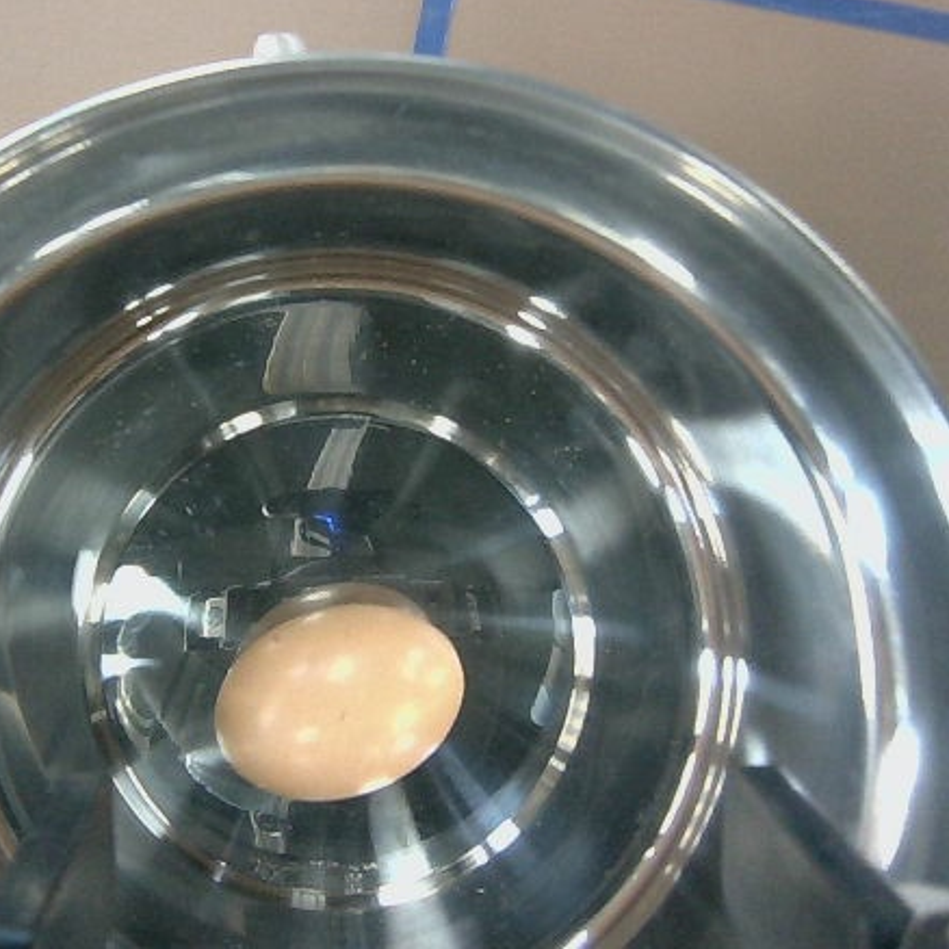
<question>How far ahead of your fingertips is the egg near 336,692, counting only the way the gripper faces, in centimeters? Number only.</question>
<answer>6.9</answer>
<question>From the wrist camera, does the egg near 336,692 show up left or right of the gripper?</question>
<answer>left</answer>
